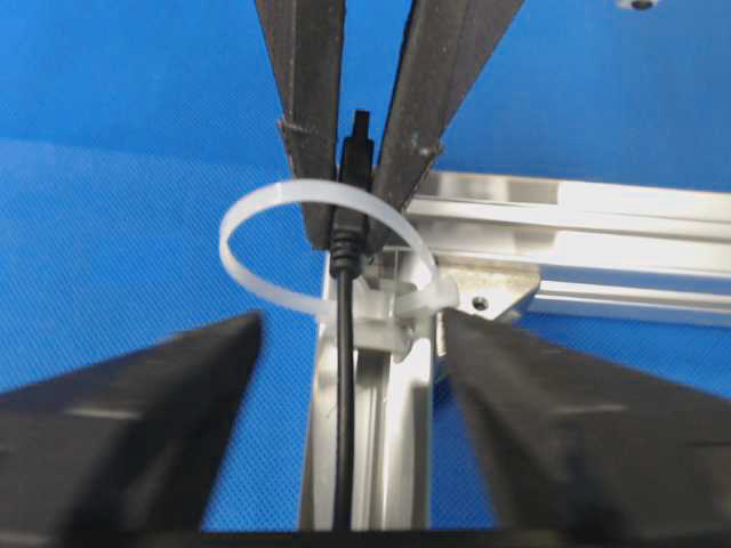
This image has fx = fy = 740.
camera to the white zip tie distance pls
about 7.1 in

